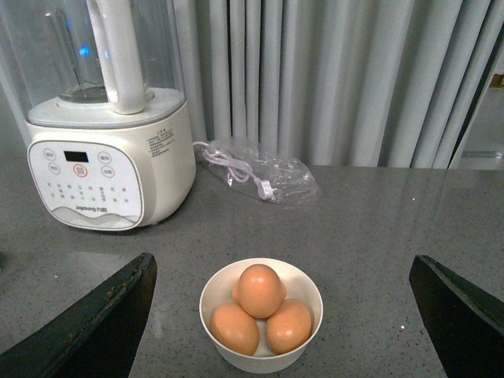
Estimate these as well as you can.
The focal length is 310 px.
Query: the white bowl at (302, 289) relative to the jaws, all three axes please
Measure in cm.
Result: 4.4 centimetres right; 18.3 centimetres down; 15.9 centimetres forward.
